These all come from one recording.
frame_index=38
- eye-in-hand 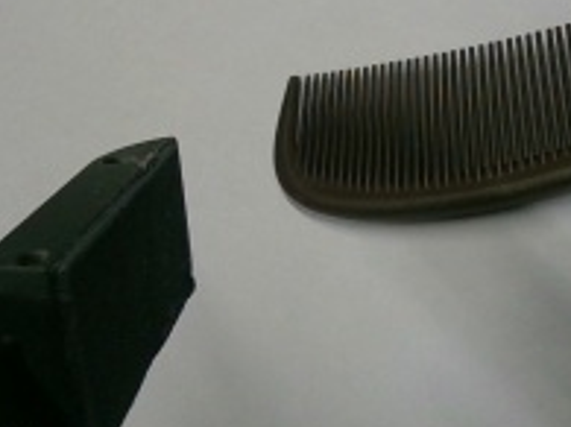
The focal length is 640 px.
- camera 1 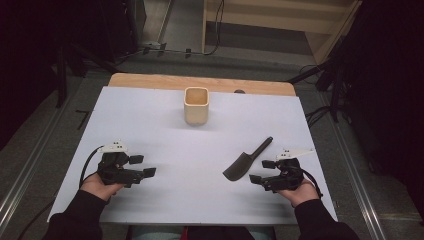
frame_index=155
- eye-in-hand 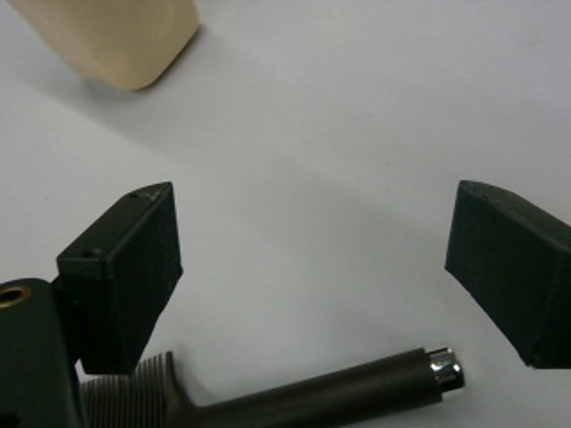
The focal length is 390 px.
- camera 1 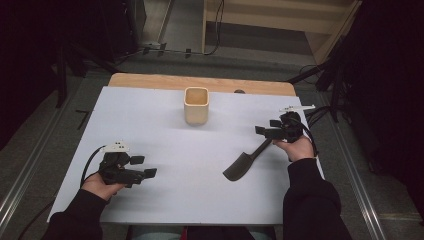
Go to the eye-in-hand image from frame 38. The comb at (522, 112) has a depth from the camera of 15.4cm.
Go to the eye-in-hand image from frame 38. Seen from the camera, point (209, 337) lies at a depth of 17.1cm.
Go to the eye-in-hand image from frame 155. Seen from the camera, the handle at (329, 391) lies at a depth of 14.0cm.
